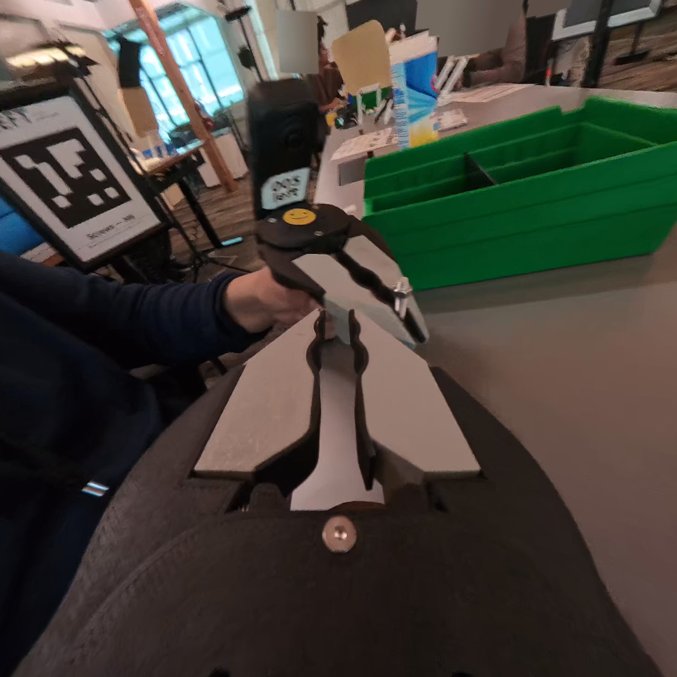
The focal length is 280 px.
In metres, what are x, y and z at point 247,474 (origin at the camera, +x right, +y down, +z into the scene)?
(-0.020, 0.030, 0.063)

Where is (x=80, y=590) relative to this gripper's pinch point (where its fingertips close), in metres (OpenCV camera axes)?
(-0.041, 0.055, -0.107)

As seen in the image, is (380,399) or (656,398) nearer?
(380,399)

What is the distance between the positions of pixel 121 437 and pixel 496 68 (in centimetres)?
208.0

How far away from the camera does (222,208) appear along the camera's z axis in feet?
13.784

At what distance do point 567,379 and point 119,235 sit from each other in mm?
886

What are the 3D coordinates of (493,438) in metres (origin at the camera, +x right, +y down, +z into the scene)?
(0.039, 0.025, 0.071)

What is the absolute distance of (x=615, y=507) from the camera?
152mm

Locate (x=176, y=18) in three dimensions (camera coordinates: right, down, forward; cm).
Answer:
(-268.1, -530.0, 469.9)

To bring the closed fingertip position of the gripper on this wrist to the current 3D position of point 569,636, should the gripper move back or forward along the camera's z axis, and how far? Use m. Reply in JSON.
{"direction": "back", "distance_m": 0.114}

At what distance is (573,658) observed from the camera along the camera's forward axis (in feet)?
0.123

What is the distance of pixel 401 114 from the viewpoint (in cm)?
58.0

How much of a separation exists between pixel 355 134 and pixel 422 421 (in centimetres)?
148.8

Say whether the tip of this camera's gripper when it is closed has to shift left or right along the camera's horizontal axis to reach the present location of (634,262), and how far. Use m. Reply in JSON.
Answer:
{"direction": "right", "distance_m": 0.286}

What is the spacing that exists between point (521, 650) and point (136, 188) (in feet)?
3.020

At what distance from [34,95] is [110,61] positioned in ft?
20.698

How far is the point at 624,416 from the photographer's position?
7.15 inches

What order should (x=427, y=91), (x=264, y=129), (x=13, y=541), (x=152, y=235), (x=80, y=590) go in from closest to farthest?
(x=80, y=590)
(x=264, y=129)
(x=13, y=541)
(x=427, y=91)
(x=152, y=235)

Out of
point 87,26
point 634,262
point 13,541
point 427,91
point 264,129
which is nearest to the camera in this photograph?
point 264,129

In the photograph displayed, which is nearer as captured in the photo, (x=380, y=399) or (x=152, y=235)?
(x=380, y=399)

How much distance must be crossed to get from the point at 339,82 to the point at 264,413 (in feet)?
12.945

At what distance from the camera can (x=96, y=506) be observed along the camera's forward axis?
0.755ft

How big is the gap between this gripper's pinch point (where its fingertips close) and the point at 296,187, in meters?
0.134

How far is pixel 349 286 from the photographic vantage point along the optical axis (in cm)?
18.6

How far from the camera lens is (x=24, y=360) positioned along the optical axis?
0.263 metres

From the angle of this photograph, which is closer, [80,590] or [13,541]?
[80,590]

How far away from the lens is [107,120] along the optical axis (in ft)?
5.212
